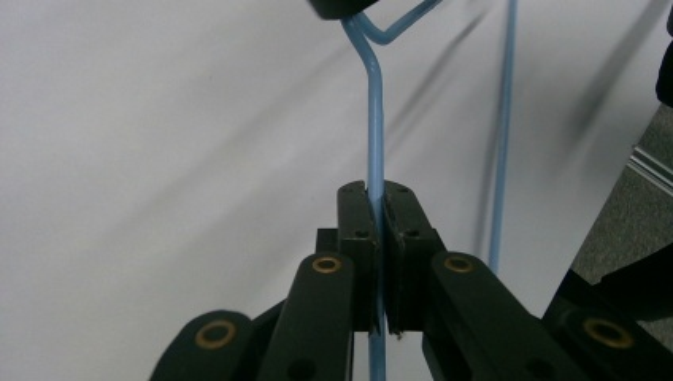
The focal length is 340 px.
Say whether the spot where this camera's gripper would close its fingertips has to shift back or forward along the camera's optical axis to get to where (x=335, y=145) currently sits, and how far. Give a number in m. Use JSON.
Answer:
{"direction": "forward", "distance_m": 0.057}

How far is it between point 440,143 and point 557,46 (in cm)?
11.7

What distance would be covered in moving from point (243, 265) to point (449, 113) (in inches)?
5.17

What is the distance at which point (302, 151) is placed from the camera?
6.54 inches

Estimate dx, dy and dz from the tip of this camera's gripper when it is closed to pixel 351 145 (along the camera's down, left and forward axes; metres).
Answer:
(-0.029, 0.002, 0.058)

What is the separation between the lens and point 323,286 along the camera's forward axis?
2.60 inches

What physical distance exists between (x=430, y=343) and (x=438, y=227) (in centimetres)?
8.9

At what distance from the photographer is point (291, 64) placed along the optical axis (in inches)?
7.34

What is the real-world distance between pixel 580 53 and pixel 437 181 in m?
0.143

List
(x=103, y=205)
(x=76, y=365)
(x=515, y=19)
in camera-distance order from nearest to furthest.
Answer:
(x=76, y=365), (x=103, y=205), (x=515, y=19)

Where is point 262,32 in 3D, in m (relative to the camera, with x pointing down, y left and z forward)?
(-0.089, 0.041, 0.193)

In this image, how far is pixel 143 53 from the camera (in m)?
0.178

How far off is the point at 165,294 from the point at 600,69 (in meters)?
0.272

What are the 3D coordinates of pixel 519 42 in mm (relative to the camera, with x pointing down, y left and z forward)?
(-93, -116, 214)

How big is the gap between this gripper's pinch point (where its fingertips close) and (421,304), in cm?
3.9

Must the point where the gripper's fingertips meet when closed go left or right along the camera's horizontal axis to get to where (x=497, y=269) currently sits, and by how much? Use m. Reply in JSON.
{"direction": "right", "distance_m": 0.062}

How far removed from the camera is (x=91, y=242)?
138 mm

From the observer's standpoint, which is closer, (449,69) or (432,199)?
(432,199)

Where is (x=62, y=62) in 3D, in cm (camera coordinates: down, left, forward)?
(-6.3, 13.6, 17.0)

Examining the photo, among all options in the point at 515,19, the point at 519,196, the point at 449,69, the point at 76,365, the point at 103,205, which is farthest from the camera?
the point at 515,19

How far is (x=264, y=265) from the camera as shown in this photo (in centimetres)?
14.3

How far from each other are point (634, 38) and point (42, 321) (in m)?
0.357

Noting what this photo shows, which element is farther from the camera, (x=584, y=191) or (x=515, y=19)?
(x=515, y=19)

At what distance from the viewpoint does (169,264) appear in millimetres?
138

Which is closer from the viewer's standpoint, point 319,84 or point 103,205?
point 103,205

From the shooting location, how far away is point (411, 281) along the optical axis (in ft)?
0.259

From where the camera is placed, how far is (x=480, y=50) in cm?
20.7
